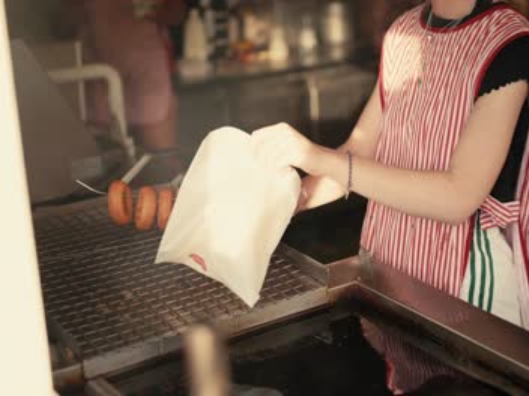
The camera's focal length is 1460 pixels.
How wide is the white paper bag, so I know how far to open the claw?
Approx. 18 cm.
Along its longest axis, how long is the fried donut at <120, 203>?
Approx. 8 cm.
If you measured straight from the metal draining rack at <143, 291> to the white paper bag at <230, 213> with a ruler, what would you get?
Approx. 20 cm.
